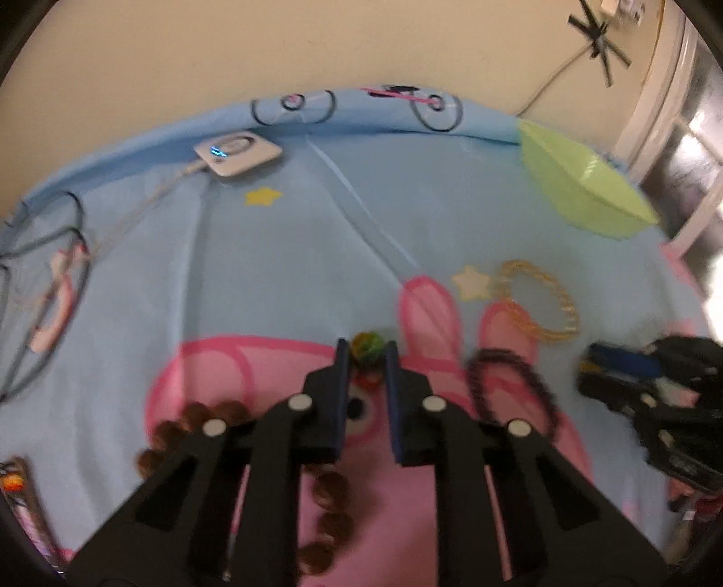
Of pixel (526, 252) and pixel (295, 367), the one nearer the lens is pixel (295, 367).
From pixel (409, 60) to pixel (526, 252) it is 0.248 m.
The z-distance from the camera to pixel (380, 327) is 0.144 m.
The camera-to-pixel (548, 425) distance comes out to 0.117 m.
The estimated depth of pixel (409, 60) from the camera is 0.239 m.
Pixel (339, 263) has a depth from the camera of 0.165 m.
